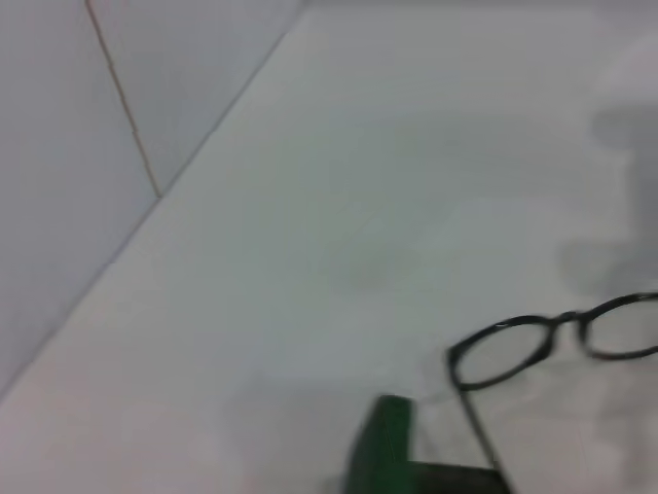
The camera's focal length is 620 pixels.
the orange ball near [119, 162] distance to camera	no orange ball in this image
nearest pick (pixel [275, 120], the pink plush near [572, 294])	not found
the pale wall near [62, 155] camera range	377 mm
